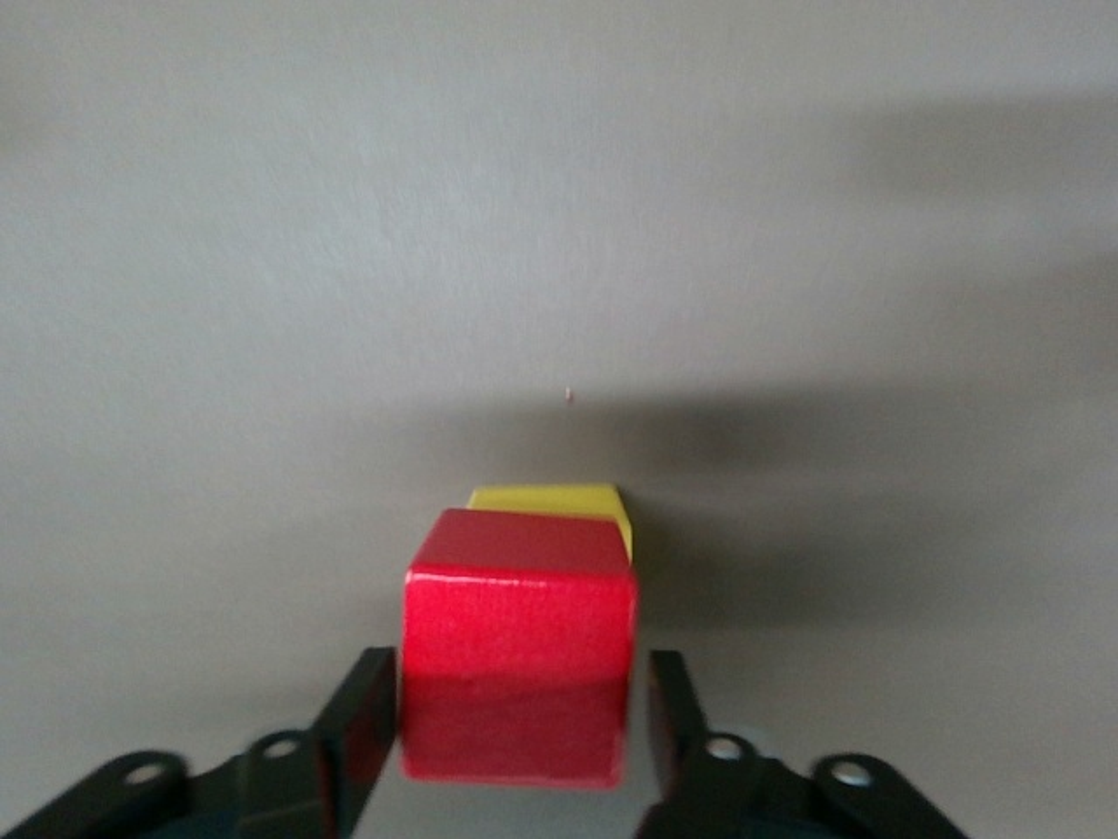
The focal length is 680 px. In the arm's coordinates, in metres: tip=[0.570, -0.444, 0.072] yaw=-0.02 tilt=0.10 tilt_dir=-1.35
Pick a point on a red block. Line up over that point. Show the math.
Red block: at (519, 654)
Going straight down, the gripper lands at: (521, 683)
Offset right in the image ≈ 0.001 m
Offset up in the image ≈ 0.015 m
Image right, in the arm's axes = (cos(yaw), sin(yaw)) = (cos(-0.02), sin(-0.02)) = (1.000, -0.020)
Image up, in the arm's axes = (-sin(yaw), cos(yaw)) = (0.020, 1.000)
Move = offset right × image right + offset up × image up = 0.001 × (1.000, -0.020) + 0.015 × (0.020, 1.000) = (0.001, 0.015) m
Goal = tip + move = (0.570, -0.444) + (0.001, 0.015) = (0.571, -0.429) m
Length of the move = √(0.001² + 0.015²) = 0.015 m
Lined up to begin with (within 0.02 m)? 0.015 < 0.02, so yes
